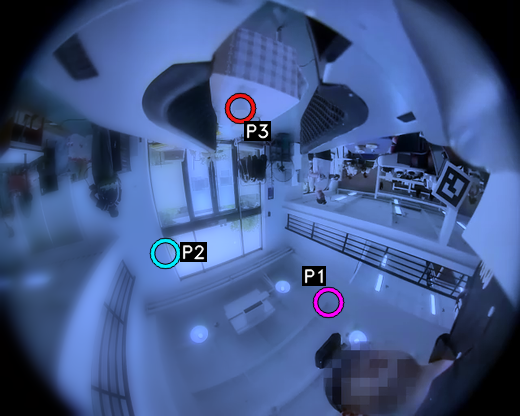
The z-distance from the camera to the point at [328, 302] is 13 ft.
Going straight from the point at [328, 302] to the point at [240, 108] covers 20 ft.
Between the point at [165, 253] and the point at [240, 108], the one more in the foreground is the point at [240, 108].
